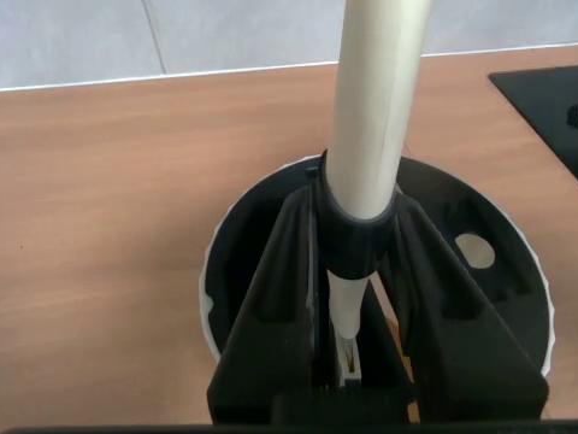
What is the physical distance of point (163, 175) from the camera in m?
0.439

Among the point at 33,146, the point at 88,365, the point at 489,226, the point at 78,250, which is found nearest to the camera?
the point at 489,226

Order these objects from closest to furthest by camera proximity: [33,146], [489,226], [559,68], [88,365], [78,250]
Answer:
[489,226]
[88,365]
[78,250]
[33,146]
[559,68]

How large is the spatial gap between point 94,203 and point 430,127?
40.4 centimetres

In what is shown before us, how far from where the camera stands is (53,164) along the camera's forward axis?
45.0 centimetres

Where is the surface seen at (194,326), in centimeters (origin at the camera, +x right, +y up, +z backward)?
(-7.6, -8.9, -32.6)

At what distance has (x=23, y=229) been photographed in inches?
15.41

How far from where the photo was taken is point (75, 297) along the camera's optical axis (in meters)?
0.345

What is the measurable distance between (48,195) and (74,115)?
13.8cm

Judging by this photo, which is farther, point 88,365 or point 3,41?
point 3,41

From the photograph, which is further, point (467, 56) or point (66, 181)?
point (467, 56)

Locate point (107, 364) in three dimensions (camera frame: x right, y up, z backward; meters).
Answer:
(-0.137, -0.113, -0.307)

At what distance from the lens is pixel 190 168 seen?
44.6 cm

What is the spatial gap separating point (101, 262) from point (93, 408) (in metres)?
0.127

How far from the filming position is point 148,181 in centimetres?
43.2

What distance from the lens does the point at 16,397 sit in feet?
0.966

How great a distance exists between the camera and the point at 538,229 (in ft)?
1.264

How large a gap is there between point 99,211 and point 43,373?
158 mm

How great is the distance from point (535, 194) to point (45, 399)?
0.498 metres

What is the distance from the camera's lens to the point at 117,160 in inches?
17.83

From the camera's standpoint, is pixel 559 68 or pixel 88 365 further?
pixel 559 68

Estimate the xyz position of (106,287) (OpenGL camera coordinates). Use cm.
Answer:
(-15.6, -6.1, -35.0)

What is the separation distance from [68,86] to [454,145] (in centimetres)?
51.7
